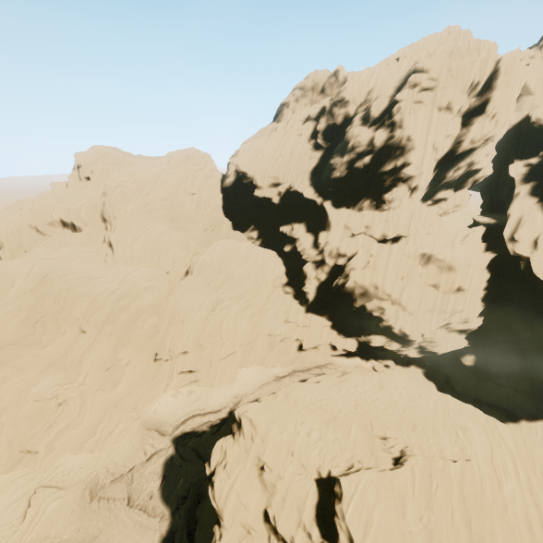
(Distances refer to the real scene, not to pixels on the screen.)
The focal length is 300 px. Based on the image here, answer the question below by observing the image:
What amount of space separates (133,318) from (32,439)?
1406cm

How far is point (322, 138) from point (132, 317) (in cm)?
3790

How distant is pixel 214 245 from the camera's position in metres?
44.7

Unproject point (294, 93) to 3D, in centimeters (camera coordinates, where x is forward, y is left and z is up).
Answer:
(5354, -398, 3189)

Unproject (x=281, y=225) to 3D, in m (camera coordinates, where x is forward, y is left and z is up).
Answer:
(48.54, -1.52, 7.49)

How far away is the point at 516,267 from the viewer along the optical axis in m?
37.7

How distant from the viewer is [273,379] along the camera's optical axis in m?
38.7

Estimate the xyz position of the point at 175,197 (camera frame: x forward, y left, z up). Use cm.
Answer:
(5182, 1692, 1312)

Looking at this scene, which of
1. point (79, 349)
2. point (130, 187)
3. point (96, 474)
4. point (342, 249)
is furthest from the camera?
point (130, 187)

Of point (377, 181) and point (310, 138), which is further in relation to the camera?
point (310, 138)

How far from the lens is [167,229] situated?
45.3m

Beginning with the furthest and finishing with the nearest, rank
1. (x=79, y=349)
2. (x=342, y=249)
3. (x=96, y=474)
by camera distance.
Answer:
(x=342, y=249) → (x=79, y=349) → (x=96, y=474)

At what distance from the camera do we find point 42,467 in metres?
27.1

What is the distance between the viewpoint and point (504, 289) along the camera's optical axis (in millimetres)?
38264

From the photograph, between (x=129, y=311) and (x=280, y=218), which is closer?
(x=129, y=311)

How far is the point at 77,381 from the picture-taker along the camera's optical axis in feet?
98.4

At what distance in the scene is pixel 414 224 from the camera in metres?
37.0

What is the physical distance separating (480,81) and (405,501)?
136 ft

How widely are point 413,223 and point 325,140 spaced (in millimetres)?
19623

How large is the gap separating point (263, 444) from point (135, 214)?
39.7 metres

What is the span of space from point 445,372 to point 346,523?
1399 inches

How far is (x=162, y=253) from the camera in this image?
43.1m

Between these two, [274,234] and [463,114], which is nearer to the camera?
[463,114]
